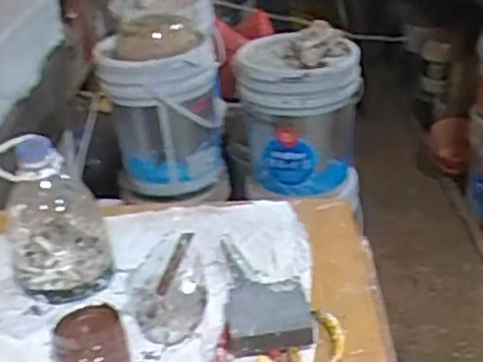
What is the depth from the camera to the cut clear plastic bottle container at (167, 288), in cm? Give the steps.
Edges: (167, 236), (167, 345)
Real size parallel to the image plane ≈ 11.0 cm
Size in the image = 345 - 236 = 109 px
Focal length ≈ 670 px
Distance from the camera = focal length * real size / size in the image = 670 * 11.0 / 109 = 67.6 cm
